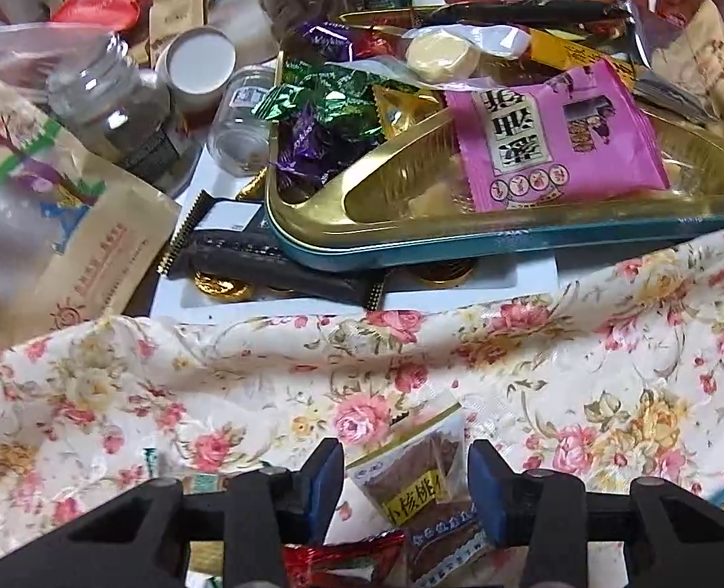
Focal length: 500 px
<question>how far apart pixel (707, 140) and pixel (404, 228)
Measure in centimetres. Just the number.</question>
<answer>18.0</answer>
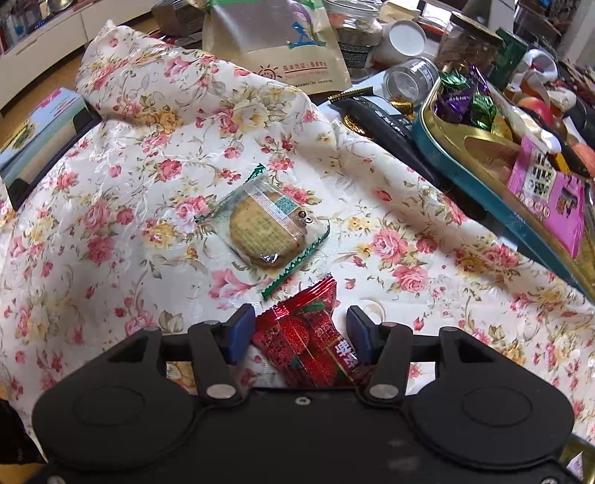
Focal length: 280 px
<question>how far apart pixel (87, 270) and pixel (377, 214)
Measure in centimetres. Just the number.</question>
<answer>23.2</answer>
